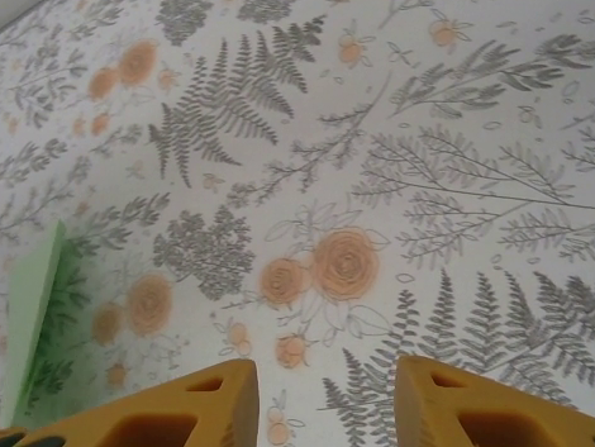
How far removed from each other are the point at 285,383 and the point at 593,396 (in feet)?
0.50

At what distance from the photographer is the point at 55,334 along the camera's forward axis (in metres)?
0.39

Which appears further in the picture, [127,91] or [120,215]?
[127,91]

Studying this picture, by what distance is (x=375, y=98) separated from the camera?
286mm

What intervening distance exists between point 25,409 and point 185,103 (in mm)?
259

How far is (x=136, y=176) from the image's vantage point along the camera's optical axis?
1.237 ft

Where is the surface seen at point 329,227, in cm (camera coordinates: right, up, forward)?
(1.9, -0.2, 28.5)

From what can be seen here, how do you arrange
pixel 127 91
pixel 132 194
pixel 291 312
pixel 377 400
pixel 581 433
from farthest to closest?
pixel 127 91 > pixel 132 194 > pixel 291 312 > pixel 377 400 > pixel 581 433

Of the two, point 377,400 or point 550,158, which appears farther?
point 377,400

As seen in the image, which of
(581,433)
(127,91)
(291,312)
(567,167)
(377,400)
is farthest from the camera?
(127,91)

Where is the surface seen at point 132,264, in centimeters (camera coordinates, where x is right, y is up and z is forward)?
(-11.7, -2.8, 36.1)

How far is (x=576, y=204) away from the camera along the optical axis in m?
0.22

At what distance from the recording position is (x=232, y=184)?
328mm

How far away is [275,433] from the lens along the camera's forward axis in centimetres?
27.8

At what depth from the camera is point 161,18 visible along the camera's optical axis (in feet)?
1.31

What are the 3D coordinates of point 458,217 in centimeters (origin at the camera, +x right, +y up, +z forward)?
(8.2, 0.3, 24.8)

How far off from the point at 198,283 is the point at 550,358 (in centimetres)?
20.8

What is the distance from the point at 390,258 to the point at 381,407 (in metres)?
0.07

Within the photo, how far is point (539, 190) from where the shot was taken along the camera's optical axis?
9.07 inches

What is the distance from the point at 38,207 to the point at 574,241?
406 millimetres

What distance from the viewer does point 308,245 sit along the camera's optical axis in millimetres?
290

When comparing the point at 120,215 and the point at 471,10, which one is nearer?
the point at 471,10

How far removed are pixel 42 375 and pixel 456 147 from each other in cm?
34.0
